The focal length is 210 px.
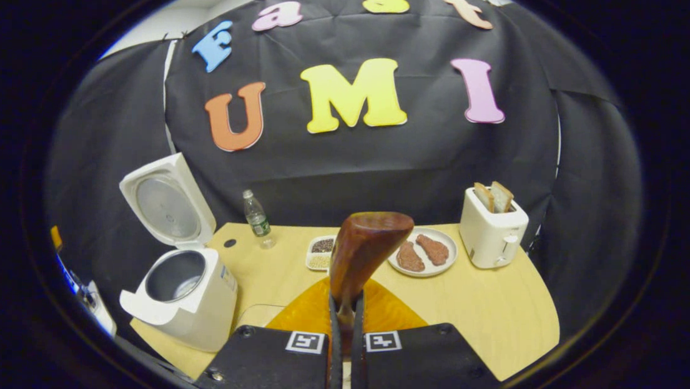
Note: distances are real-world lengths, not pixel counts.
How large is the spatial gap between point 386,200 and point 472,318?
55.1cm

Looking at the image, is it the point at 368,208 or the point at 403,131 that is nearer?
the point at 403,131

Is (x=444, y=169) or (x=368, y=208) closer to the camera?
(x=444, y=169)

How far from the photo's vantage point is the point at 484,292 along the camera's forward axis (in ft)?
1.073

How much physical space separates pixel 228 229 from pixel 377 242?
2.962ft

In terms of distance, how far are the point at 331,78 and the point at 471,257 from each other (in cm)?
80.5

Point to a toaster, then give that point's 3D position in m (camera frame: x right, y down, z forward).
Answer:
(491, 229), at (0.325, 0.084, 0.348)

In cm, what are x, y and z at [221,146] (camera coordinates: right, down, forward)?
(-54.8, -24.8, 74.1)

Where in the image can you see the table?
(491, 319)

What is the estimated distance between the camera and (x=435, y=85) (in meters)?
0.570

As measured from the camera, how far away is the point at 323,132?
702 mm

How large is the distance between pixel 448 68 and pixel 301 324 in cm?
86.7

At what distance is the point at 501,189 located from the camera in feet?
1.353

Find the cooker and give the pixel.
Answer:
(182,288)

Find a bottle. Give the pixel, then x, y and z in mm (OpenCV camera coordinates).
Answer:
(255,218), at (-281, 85, 581)

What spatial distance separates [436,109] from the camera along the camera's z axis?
60.0cm

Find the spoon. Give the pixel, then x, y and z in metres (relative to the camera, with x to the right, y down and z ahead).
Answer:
[361,251], at (0.007, 0.028, 0.083)

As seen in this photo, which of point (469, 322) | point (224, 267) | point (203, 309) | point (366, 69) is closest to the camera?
point (203, 309)

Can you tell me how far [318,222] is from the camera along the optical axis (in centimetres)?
82.3

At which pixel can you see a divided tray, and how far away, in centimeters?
[318,251], 57.8 centimeters

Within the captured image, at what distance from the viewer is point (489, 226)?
35.2cm

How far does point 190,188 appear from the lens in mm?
316

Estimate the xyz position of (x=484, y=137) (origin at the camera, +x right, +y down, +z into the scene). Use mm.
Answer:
(529, -248, 589)
